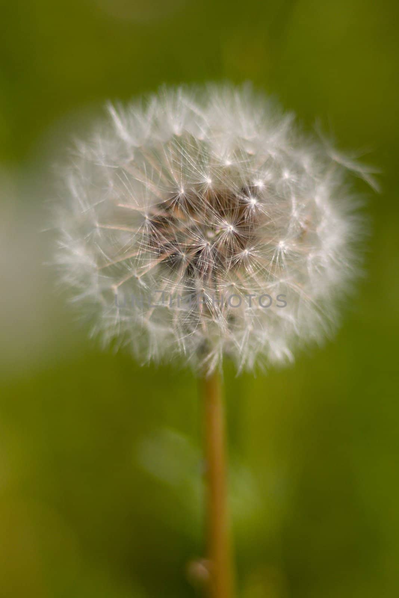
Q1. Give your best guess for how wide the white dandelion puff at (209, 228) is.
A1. 42 millimetres

